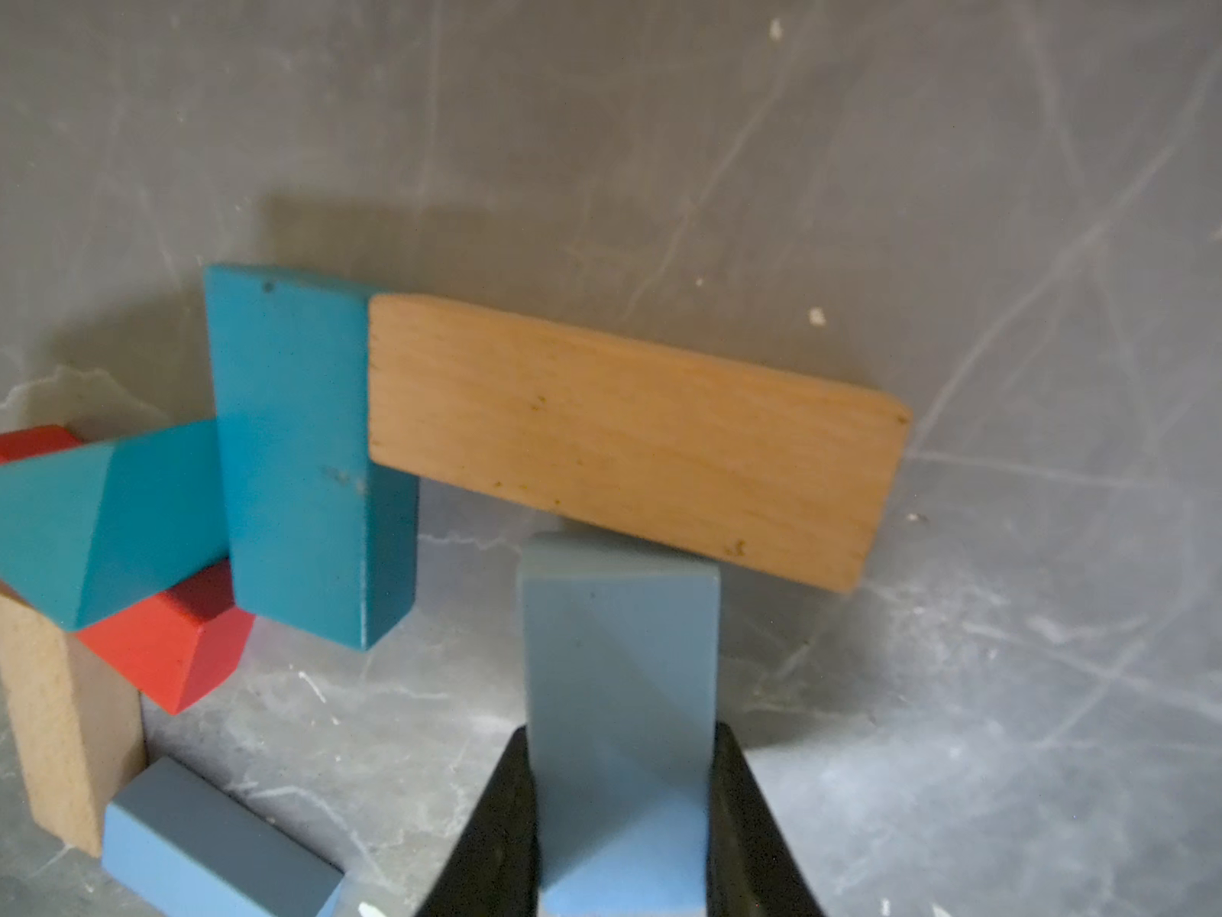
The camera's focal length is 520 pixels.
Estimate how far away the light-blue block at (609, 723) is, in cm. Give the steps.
True span ~ 2.9 cm
Opposite edges: (528, 723), (715, 723)
Span in the image = 715 - 528 = 187 px
Depth = focal length * true span / span in the image = 520 * 2.9 / 187 = 8.1 cm
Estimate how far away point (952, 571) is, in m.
0.080
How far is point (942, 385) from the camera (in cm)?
7.3
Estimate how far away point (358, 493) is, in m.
0.085
